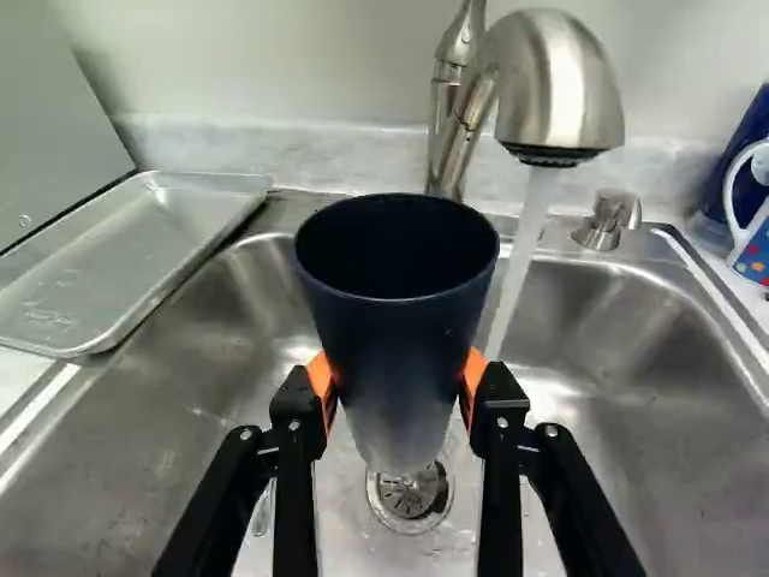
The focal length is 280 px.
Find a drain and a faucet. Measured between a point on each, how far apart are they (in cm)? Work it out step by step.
Drain: pixel (410, 504), depth ≈ 34.6 cm
Faucet: pixel (537, 63), depth ≈ 11.7 cm
Offset across the image ≈ 35.1 cm
Depth offset = 34.6 − 11.7 = 22.9 cm
Distance = √(offset across the image² + depth offset²) = √(35.1² + 22.9²) = 41.9 cm
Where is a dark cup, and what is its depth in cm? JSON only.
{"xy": [397, 267], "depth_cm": 16.7}
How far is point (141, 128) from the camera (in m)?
0.43
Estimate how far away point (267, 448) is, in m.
0.12
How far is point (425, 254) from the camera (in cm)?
15.6
